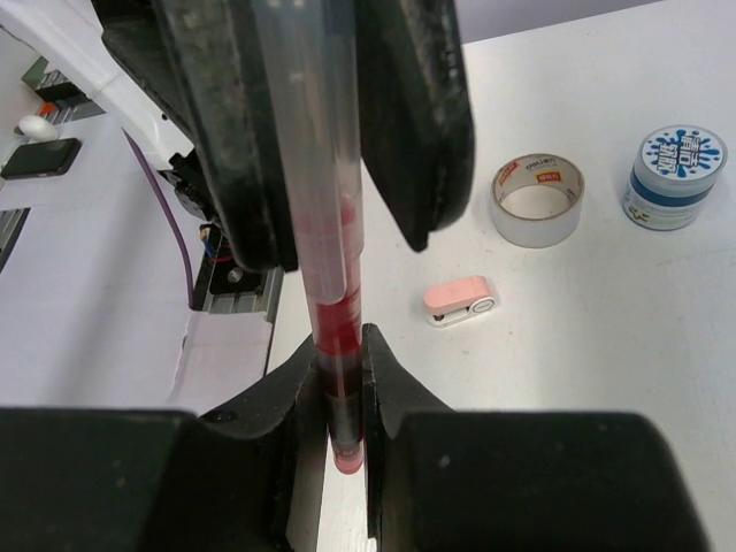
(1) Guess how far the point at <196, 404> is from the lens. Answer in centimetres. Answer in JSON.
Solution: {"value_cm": 47.7}
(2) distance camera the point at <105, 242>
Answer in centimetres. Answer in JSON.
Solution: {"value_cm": 65.3}
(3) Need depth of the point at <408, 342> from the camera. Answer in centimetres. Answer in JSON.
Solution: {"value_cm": 43.9}
